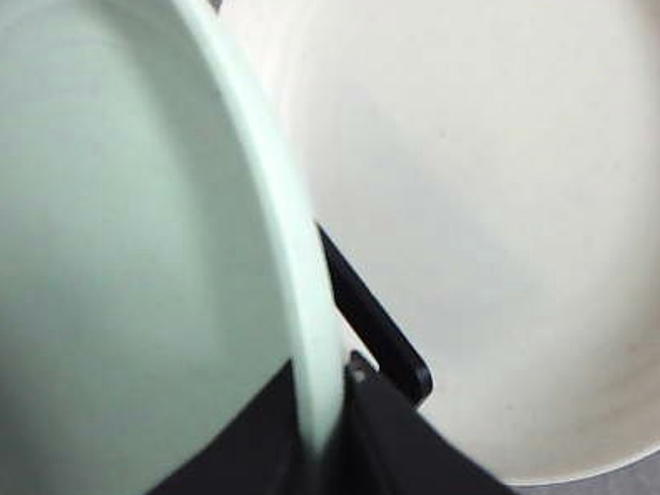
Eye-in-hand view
pixel of the green plate ... (67,241)
pixel (256,45) camera depth ... 27 centimetres
pixel (264,17) z distance from camera ... 26 centimetres
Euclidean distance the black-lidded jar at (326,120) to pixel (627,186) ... black-lidded jar not found
